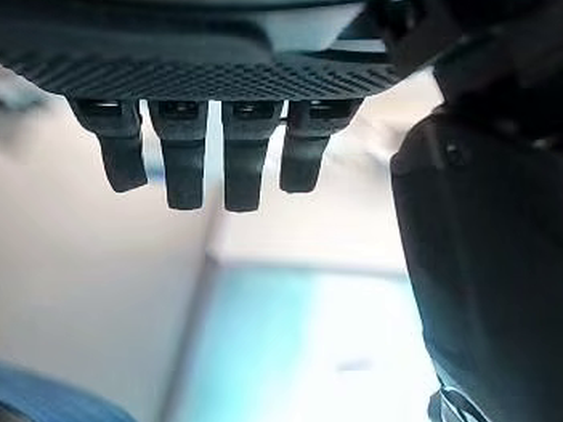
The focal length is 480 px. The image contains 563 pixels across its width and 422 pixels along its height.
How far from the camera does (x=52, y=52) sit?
2.45 inches

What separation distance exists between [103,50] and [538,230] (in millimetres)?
58

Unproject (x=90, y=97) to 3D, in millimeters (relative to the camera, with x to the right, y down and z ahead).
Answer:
(-35, -21, 89)

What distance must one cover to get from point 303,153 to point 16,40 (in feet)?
0.315

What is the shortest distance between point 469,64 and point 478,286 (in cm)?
3.0

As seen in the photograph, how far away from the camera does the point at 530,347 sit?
69 mm

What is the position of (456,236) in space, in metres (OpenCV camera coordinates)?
(0.024, 0.004, 0.072)

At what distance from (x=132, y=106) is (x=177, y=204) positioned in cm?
5.9

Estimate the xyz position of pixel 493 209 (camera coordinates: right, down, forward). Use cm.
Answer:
(2.7, 0.0, 6.6)

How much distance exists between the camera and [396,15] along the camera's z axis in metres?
0.065

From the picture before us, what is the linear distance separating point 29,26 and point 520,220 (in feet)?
0.206

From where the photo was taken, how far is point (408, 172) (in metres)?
0.077

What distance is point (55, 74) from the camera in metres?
0.072

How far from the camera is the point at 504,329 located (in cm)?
7.1

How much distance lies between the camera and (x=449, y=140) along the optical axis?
2.69 inches

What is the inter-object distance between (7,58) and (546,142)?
0.219 feet

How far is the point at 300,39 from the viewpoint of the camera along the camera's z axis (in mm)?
64

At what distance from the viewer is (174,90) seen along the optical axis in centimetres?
8.4
